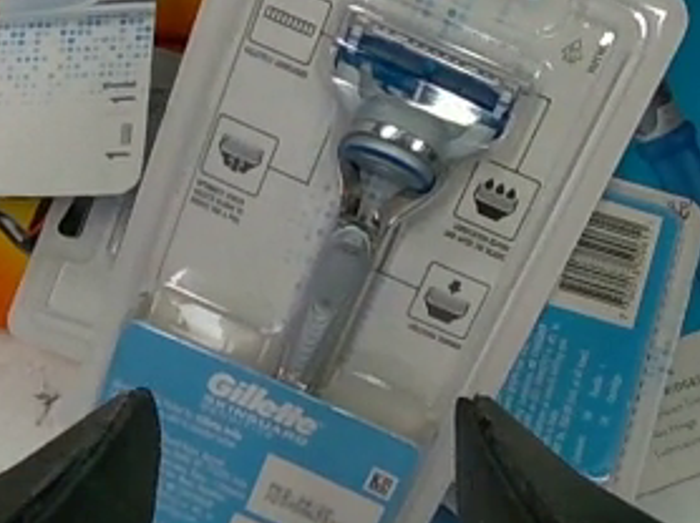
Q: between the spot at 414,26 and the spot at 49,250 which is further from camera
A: the spot at 49,250
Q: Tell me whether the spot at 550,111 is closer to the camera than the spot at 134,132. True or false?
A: true
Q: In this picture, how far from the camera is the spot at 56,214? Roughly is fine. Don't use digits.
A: thirty-one centimetres
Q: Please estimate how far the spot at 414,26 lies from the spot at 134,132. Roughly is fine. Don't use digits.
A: ten centimetres
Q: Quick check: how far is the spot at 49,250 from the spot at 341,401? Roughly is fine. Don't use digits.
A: twelve centimetres
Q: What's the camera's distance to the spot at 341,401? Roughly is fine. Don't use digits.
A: twenty-four centimetres
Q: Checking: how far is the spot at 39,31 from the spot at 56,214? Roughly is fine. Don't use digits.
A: six centimetres
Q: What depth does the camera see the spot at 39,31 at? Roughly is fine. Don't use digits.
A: thirty centimetres
